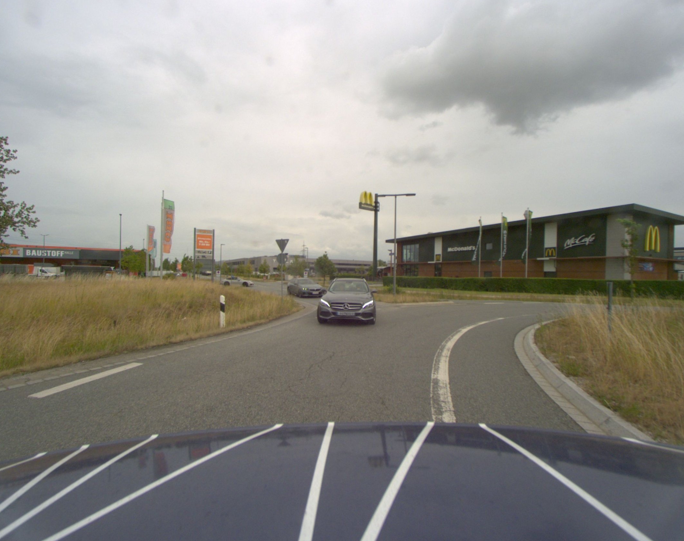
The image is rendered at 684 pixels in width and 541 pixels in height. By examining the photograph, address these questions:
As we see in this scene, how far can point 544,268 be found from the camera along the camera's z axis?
3971cm

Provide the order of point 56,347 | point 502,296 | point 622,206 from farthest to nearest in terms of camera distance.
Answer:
point 622,206 > point 502,296 > point 56,347

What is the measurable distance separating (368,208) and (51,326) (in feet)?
204

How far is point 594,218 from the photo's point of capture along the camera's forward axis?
1386 inches

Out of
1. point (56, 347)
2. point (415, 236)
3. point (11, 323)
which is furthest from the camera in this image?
point (415, 236)

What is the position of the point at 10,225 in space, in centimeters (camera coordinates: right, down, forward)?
(-1754, -239, 1492)

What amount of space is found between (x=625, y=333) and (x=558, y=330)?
4.24 feet

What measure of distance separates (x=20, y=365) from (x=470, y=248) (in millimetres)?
52047

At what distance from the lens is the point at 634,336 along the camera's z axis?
6.84 metres

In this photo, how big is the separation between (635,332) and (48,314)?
52.0 feet

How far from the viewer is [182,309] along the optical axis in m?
11.6

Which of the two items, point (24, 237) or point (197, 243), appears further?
point (197, 243)

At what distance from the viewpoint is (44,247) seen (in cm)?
7612

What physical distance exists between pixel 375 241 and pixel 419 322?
190ft

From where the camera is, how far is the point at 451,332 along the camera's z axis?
8735mm

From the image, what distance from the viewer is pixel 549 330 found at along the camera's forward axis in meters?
8.58

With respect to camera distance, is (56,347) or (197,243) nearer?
(56,347)

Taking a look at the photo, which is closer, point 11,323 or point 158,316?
point 11,323

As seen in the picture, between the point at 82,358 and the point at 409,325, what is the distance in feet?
28.4

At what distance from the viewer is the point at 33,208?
1631 centimetres

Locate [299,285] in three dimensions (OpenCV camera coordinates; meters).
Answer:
(-3.52, 1.23, 23.69)

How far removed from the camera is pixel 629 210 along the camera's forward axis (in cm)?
3118

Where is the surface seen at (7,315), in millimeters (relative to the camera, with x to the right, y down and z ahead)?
(-8665, 1160, 7281)
